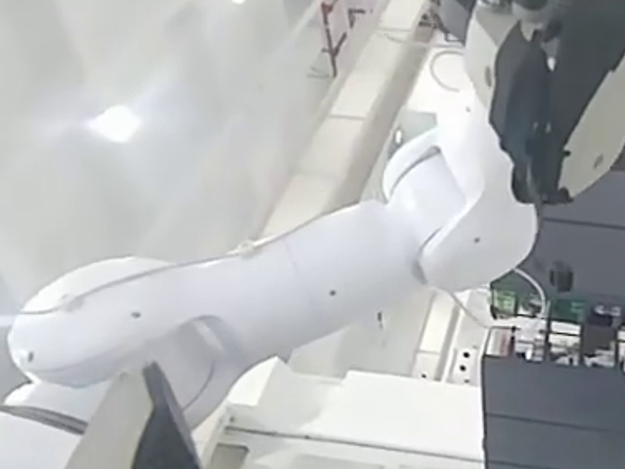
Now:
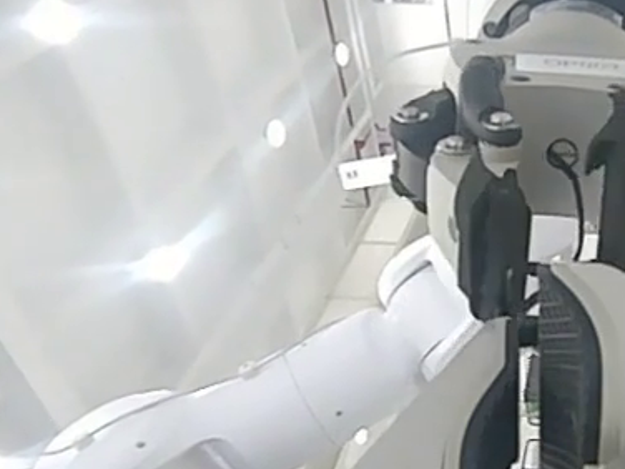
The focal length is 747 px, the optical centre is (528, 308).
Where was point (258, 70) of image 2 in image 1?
out of view
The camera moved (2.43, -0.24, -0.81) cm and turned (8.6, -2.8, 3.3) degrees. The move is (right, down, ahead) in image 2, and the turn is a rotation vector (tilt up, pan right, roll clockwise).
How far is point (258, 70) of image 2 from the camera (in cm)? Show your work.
Same point in image 1: out of view, so can't triangulate
Depth by eye ≈ 633.8 cm
